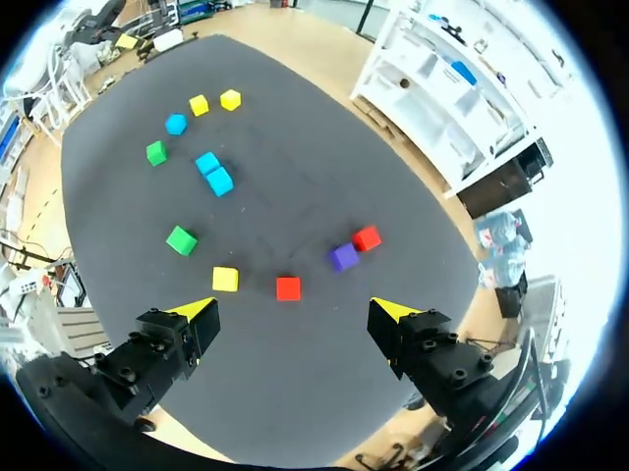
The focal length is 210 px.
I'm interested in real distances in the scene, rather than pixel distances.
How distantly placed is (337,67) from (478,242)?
206.3 cm

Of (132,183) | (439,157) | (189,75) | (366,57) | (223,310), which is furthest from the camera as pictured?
(366,57)

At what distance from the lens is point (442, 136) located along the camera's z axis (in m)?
1.088

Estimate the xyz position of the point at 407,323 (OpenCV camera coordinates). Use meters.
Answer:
(0.044, 0.040, 0.072)

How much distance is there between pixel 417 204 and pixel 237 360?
0.431 metres

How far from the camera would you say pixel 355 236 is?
1.044 ft

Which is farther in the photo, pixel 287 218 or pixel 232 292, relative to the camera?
pixel 287 218

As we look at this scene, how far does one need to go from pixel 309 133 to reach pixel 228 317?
355 millimetres

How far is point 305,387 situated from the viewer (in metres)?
0.253

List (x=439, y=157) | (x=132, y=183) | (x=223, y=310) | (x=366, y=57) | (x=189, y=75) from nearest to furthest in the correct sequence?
(x=223, y=310), (x=132, y=183), (x=189, y=75), (x=439, y=157), (x=366, y=57)

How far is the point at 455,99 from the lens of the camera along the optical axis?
0.821m

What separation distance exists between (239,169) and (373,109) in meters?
1.506

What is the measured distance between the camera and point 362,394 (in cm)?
25.9

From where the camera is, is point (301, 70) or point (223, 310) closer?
point (223, 310)

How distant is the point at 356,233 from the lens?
1.105 ft

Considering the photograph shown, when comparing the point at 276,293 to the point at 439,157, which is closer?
the point at 276,293

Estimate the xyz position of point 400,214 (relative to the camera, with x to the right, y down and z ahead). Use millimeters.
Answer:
(188, -27, 364)

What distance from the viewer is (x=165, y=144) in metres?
0.323

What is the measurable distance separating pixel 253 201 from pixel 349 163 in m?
0.194

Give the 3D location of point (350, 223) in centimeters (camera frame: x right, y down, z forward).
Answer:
(8.2, -0.9, 34.1)

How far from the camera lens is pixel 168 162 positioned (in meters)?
0.315

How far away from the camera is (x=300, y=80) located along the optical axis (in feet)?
1.403

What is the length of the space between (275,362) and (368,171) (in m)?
0.371
